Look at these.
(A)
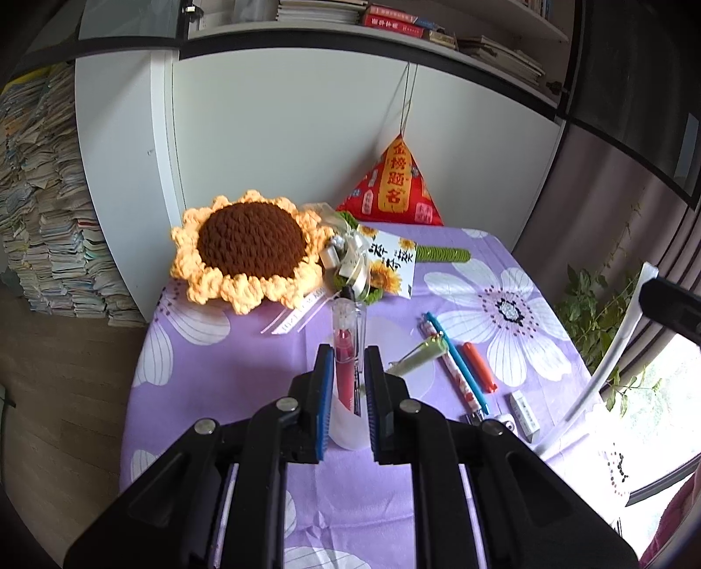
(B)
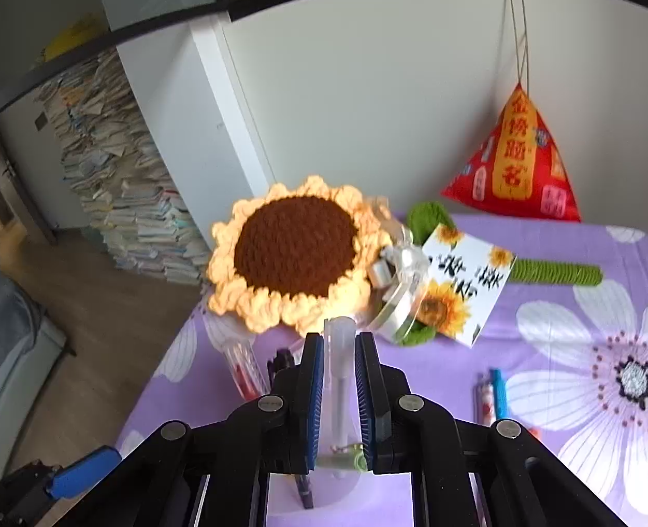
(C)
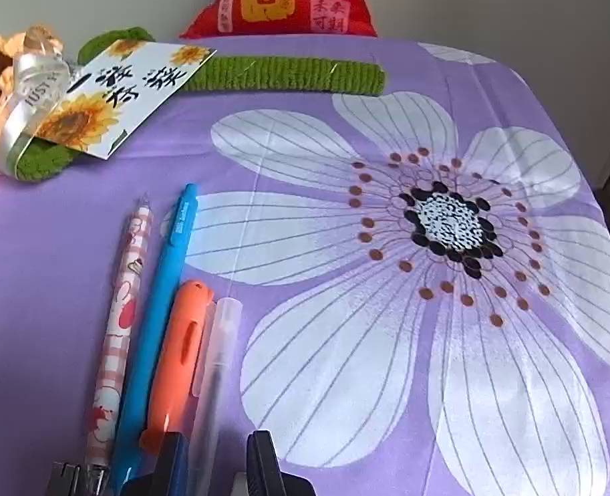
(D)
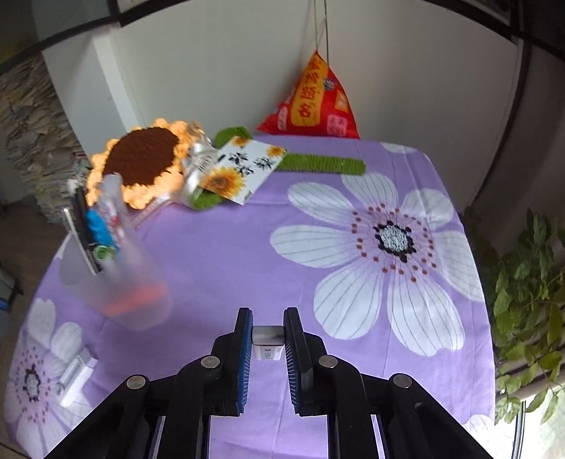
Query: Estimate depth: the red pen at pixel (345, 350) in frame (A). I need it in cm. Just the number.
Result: 12.4
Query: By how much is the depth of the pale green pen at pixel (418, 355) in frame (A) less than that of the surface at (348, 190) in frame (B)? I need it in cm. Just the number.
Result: 20.5
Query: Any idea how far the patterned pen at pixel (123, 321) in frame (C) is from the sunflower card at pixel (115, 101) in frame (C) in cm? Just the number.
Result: 14.5
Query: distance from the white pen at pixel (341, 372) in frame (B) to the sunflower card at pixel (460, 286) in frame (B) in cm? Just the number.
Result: 19.1
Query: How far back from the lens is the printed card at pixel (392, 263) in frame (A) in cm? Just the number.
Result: 34.6
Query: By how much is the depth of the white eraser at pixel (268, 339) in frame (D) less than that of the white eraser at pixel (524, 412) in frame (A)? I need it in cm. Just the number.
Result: 11.5
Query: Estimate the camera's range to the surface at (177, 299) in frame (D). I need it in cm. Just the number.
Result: 21.8
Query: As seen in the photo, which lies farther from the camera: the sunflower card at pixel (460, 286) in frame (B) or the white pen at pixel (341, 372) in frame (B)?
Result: sunflower card
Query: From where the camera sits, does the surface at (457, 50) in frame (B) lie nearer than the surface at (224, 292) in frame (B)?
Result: No
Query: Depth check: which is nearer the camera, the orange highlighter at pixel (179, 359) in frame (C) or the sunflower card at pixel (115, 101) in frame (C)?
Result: orange highlighter
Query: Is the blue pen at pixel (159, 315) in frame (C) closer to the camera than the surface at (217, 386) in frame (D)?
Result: No
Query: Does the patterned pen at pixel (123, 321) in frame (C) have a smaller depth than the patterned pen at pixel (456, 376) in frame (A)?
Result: Yes
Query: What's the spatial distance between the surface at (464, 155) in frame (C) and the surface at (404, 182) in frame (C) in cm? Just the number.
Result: 5.0
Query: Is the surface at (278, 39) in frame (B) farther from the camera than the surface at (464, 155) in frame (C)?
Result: Yes
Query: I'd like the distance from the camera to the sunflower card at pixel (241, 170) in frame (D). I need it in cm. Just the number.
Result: 30.2
